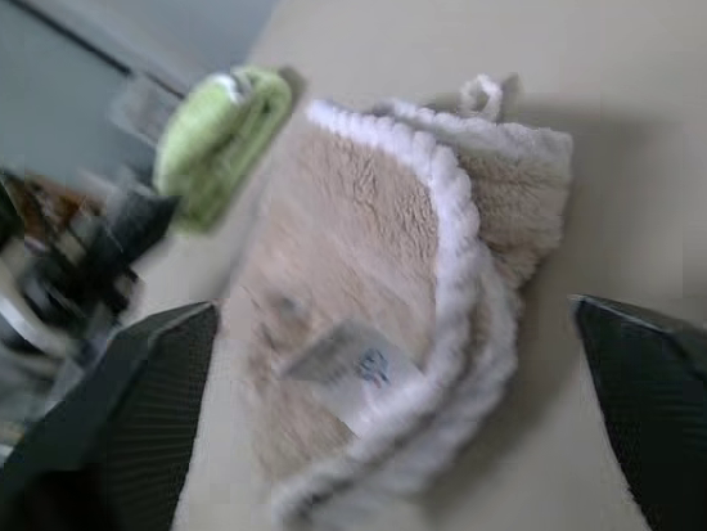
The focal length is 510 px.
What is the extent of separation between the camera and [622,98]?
0.142 metres

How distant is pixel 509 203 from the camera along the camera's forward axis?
13.9 centimetres

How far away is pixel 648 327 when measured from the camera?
76 millimetres

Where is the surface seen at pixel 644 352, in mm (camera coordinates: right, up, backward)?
(44, -13, -77)

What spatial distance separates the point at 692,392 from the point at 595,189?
7.9 cm

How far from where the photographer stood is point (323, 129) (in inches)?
7.30

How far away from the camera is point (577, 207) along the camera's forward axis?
136mm

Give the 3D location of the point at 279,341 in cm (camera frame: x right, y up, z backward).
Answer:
(-2.7, -2.8, -18.7)

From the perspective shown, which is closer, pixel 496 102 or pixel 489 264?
pixel 489 264

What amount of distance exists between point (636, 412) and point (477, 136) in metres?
0.085

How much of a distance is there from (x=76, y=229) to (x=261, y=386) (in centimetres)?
19.5

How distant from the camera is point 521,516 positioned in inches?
4.34

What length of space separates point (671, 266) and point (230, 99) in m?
0.377

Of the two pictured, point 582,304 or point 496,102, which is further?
point 496,102

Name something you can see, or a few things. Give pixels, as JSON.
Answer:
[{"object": "towel", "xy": [379, 343]}]

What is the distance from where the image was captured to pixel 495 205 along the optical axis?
0.138 meters

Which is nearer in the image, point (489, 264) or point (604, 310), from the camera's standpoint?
point (604, 310)

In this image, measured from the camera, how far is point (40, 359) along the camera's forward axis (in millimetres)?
309
